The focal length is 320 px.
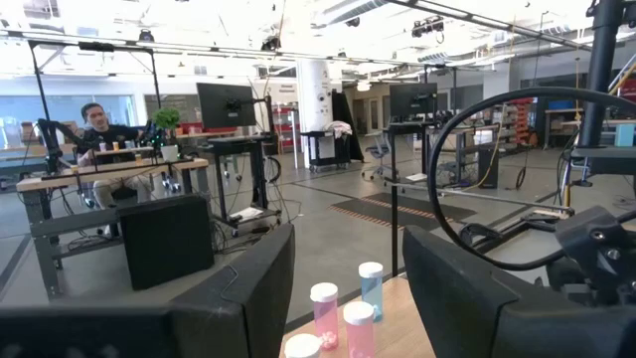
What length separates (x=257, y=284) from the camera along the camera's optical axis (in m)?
0.066

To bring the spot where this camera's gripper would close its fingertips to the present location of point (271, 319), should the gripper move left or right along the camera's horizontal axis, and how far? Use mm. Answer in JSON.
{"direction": "left", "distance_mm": 22}

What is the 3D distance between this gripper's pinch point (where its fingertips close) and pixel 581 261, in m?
0.174

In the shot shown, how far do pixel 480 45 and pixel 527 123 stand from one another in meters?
1.316

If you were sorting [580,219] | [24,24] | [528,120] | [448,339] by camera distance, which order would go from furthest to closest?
[528,120]
[24,24]
[580,219]
[448,339]

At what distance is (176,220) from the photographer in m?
2.348

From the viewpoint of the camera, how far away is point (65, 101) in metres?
3.808

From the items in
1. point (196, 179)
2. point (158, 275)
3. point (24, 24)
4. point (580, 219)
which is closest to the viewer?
point (580, 219)

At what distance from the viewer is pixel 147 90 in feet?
13.611

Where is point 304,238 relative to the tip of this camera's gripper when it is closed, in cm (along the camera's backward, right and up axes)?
(-258.6, -14.4, -44.7)

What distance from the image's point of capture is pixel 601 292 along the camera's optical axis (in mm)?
194

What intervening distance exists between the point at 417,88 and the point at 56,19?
415.4 cm

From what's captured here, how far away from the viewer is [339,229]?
279.3cm

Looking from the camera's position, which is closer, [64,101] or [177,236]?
[177,236]

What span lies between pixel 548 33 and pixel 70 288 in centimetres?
607.6

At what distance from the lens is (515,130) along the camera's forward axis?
4470 millimetres

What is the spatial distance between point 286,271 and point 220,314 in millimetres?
41

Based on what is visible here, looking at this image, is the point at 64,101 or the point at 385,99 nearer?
the point at 64,101

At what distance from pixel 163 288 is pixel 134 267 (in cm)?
24.9

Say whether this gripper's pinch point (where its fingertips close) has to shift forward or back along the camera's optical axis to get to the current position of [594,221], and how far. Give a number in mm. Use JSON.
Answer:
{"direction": "forward", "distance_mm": 81}

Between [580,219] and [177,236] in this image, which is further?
[177,236]

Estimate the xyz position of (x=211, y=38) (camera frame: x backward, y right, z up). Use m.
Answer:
(-4.349, -1.487, 1.955)

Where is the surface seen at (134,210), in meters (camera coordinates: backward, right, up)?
(-2.249, -1.307, -0.197)

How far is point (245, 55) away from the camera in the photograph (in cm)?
439.5

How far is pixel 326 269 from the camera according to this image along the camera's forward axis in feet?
7.086

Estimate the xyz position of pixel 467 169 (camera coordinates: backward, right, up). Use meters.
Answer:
(-3.668, 1.678, 0.146)

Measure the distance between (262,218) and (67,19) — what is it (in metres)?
3.286
